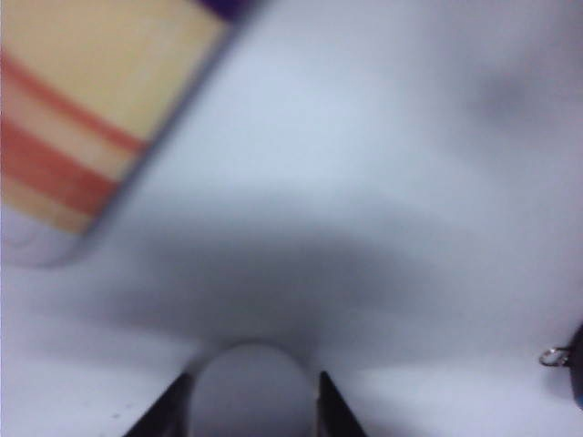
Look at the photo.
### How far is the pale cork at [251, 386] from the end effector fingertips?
8 mm

